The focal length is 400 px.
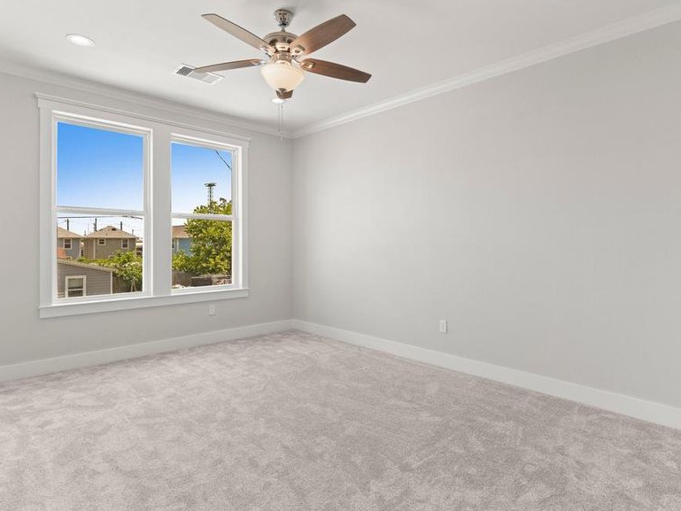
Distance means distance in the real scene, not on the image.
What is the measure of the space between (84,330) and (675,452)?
469 centimetres

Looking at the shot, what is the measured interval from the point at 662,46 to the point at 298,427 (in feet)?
11.5

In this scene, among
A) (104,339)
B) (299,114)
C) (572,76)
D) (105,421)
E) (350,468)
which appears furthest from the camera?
(299,114)

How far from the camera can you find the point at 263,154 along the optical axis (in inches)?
211

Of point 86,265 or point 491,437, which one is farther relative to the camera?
point 86,265

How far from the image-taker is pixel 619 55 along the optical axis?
291 cm

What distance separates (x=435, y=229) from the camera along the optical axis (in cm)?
405

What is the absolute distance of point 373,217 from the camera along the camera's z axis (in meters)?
4.65

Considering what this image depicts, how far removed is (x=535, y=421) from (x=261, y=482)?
1.85 m

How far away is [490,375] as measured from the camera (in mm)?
3595

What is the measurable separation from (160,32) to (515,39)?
8.68 ft

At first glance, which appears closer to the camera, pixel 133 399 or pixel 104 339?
pixel 133 399

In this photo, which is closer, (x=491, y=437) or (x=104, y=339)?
(x=491, y=437)

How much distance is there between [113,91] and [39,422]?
3.07 metres

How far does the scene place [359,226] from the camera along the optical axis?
4.81 meters

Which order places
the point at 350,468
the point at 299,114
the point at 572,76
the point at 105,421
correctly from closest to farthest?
the point at 350,468 → the point at 105,421 → the point at 572,76 → the point at 299,114

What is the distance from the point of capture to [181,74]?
3638 millimetres

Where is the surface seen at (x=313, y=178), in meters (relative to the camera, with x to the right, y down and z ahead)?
(-0.37, -1.03, 5.38)

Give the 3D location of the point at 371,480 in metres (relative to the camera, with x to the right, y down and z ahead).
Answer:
(0.15, 1.14, 2.03)

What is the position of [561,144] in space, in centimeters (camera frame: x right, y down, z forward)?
(173, -87, 319)

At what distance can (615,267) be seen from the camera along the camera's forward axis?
2936mm

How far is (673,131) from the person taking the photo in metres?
2.71

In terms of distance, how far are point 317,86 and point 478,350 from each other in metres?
2.95
